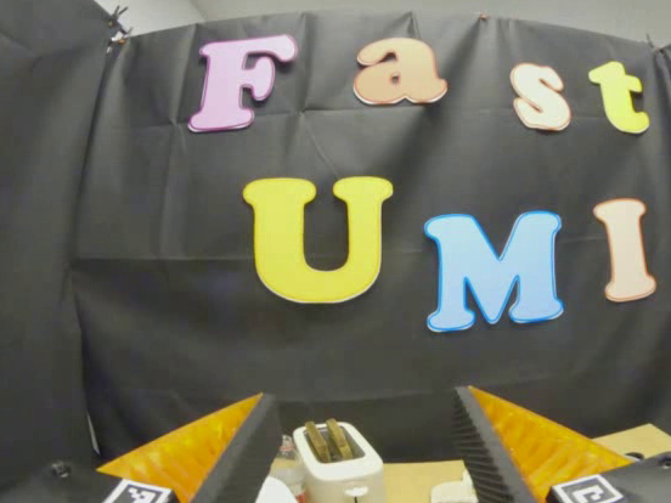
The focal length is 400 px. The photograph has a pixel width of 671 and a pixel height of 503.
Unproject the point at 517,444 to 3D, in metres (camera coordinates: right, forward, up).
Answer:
(0.057, 0.102, -0.073)

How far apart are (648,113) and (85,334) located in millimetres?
1816

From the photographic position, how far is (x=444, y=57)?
902 millimetres

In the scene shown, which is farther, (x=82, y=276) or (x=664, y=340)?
(x=82, y=276)

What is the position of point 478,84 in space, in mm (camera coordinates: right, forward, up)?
(373, 883, 499)

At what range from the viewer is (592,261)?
32.35 inches

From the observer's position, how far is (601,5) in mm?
1628

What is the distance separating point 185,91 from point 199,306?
66.7 cm

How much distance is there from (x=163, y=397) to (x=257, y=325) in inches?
14.54

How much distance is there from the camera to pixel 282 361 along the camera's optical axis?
0.89m

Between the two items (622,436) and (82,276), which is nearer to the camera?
(622,436)

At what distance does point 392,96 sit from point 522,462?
0.98 meters

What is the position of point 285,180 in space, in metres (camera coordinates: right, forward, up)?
(-0.120, 0.891, 0.188)

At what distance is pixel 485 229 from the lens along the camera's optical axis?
863mm

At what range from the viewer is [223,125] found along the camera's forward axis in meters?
0.94

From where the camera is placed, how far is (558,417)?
796 mm

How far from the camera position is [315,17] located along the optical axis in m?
0.95

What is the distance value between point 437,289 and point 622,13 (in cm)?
273.7

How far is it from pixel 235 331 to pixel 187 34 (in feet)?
3.35

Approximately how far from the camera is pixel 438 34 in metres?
0.92
